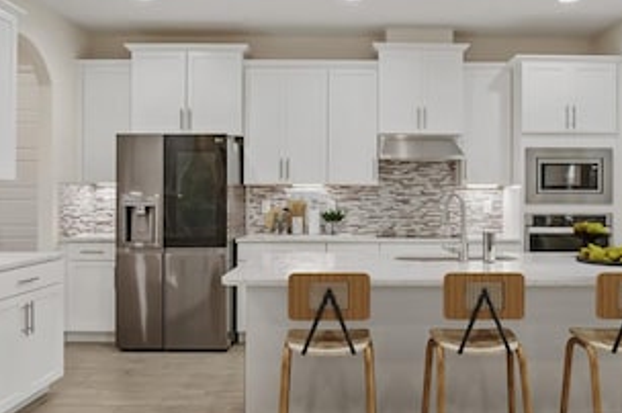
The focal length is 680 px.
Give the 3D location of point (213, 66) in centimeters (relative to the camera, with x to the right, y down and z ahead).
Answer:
(-89, -131, 649)

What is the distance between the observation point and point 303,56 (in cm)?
693

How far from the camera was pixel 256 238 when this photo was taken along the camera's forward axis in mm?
6289

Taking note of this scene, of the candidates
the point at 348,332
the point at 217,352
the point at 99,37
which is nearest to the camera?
the point at 348,332

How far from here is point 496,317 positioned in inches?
117

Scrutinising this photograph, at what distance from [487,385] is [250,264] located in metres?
1.48

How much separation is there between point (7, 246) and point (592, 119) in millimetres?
5689

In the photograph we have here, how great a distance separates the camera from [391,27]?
21.2 feet

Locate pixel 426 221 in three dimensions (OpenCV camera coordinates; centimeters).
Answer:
(117, 15, 681)

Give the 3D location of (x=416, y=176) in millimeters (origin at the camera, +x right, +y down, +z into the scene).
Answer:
(1074, -299, 6831)

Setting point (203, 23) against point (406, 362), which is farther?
point (203, 23)

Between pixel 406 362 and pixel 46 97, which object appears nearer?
pixel 406 362

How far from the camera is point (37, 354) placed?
14.4 feet

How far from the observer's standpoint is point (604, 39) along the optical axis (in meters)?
6.57

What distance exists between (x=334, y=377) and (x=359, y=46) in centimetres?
418

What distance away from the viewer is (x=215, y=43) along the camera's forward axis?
22.2 ft

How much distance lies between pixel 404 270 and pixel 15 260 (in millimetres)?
2336

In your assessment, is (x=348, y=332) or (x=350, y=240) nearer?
(x=348, y=332)

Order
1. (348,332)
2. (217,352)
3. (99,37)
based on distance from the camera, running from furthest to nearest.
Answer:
(99,37) → (217,352) → (348,332)

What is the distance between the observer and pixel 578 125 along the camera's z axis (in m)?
6.17

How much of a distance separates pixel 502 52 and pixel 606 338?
440 centimetres

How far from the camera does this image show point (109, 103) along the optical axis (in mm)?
6696

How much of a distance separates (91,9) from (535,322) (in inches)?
182
